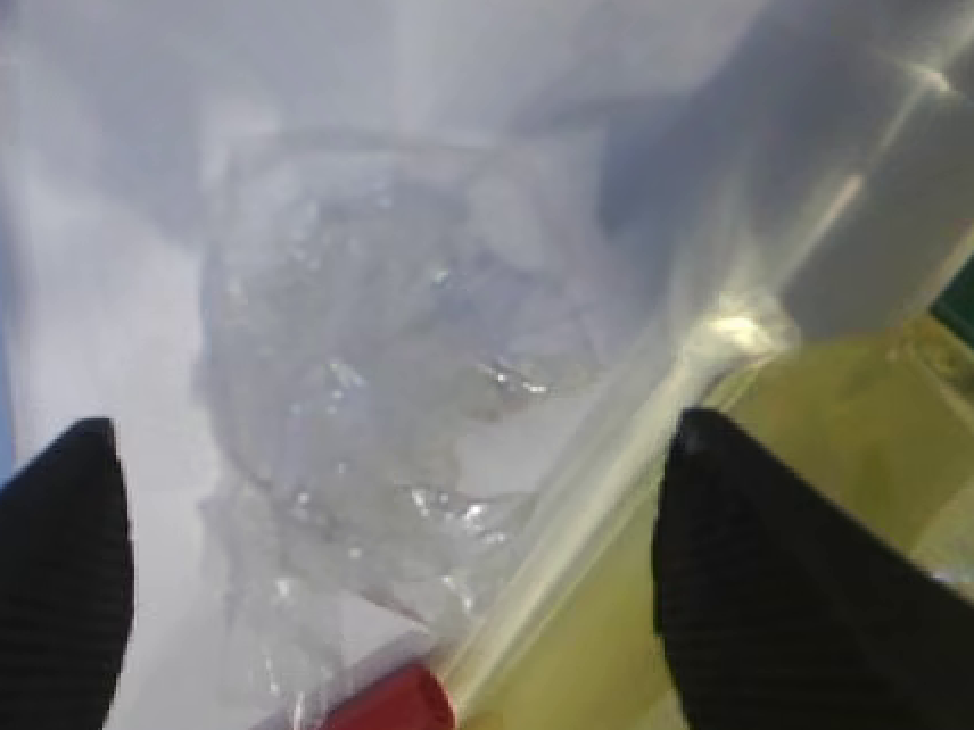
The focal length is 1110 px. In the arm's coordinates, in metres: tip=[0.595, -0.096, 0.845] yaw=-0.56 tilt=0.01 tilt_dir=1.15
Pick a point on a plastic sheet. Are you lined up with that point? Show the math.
Plastic sheet: pixel (374, 369)
Where the gripper would land: (381, 255)
Gap right in the image ≈ -0.001 m
Gap up in the image ≈ -0.018 m
Image right, in the arm's axes = (cos(yaw), sin(yaw)) = (cos(-0.56), sin(-0.56)) = (0.847, -0.531)
Image up, in the arm's axes = (-sin(yaw), cos(yaw)) = (0.531, 0.847)
Move = gap right × image right + gap up × image up = -0.001 × (0.847, -0.531) + (-0.018) × (0.531, 0.847) = (-0.010, -0.015) m
Goal = tip + move = (0.595, -0.096) + (-0.010, -0.015) = (0.585, -0.111) m
Distance to move = √((-0.010)² + (-0.015)²) = 0.018 m
Lined up (within 0.02 m)? 0.018 < 0.02, so yes
